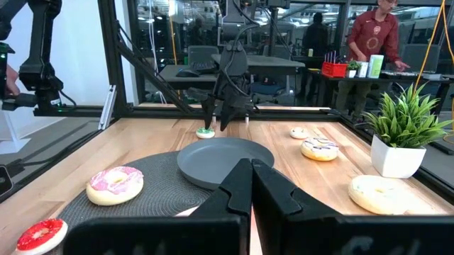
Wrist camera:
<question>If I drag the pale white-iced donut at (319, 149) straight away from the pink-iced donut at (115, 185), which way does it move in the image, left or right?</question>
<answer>Right.</answer>
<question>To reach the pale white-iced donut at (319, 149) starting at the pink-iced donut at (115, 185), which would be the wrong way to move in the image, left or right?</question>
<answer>Left.</answer>
